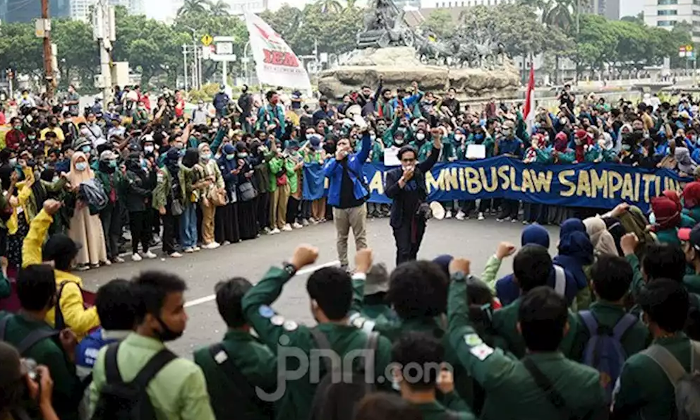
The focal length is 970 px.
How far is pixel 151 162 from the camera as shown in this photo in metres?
14.6

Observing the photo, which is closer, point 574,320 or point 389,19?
point 574,320

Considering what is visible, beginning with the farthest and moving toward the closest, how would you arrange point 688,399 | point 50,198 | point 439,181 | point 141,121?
point 141,121 > point 439,181 > point 50,198 > point 688,399

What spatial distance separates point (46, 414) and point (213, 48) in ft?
250

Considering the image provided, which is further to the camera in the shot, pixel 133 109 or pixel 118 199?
pixel 133 109

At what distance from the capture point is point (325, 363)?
4463mm

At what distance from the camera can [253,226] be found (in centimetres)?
1637

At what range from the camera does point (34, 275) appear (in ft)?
16.5

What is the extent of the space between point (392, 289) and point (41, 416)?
5.61 ft

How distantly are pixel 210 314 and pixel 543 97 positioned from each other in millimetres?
45375

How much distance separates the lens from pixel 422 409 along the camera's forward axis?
12.5 feet

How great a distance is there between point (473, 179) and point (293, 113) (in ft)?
32.9

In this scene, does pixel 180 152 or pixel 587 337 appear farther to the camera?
pixel 180 152

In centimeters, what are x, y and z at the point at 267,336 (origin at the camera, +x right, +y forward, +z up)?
(-39, 456, -59)

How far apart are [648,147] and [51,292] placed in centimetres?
1310

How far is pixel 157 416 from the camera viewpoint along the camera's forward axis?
4.12 meters

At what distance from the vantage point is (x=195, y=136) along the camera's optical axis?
17259 mm

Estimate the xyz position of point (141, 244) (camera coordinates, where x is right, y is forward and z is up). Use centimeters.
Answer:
(-331, 1538, -55)

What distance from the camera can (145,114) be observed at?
28245 millimetres

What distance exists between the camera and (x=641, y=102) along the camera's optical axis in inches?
1067

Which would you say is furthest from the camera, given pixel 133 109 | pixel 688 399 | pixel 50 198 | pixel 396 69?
pixel 396 69

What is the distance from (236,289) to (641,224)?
4.85 meters

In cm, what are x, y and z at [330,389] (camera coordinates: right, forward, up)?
(-9, 427, -79)
